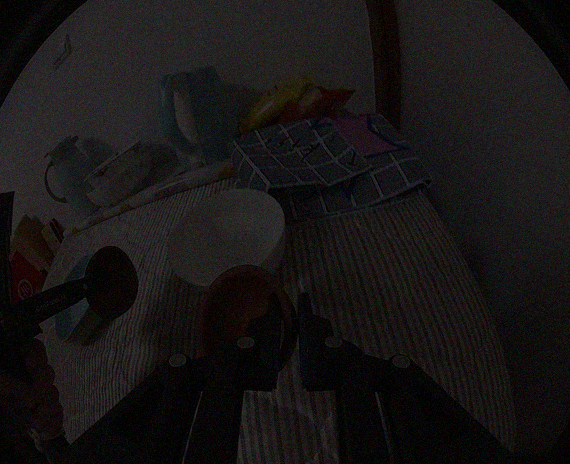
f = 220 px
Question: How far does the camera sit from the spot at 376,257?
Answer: 225mm

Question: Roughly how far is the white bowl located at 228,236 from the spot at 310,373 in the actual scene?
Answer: 206mm

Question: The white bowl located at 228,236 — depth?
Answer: 248mm

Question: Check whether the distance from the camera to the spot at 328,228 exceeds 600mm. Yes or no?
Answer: No

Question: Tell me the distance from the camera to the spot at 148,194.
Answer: 361mm

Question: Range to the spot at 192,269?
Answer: 209mm

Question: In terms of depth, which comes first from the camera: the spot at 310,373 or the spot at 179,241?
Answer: The spot at 310,373

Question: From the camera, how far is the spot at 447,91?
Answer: 243mm

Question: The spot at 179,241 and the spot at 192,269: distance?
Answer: 34mm

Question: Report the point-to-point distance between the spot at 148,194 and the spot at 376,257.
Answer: 414mm

